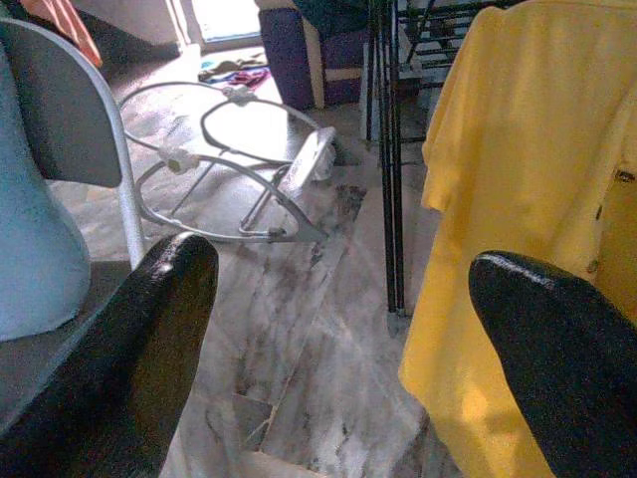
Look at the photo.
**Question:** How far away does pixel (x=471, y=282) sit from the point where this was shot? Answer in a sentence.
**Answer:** Seen from the camera, pixel (x=471, y=282) lies at a depth of 10.3 cm.

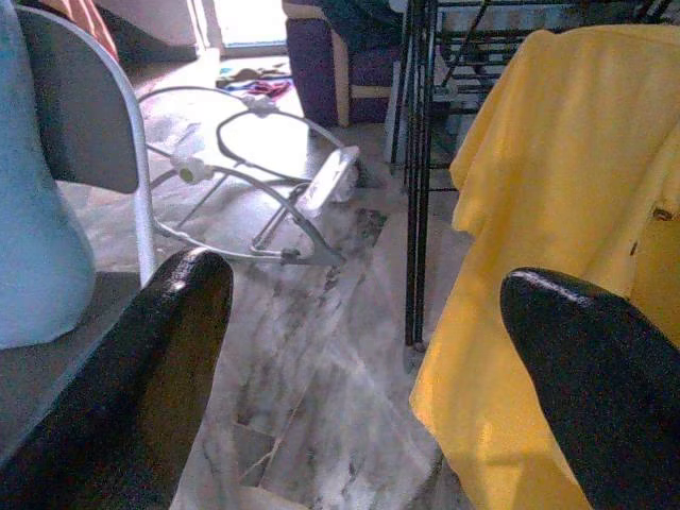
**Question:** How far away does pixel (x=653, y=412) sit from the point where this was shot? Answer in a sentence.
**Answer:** Seen from the camera, pixel (x=653, y=412) lies at a depth of 5.9 cm.

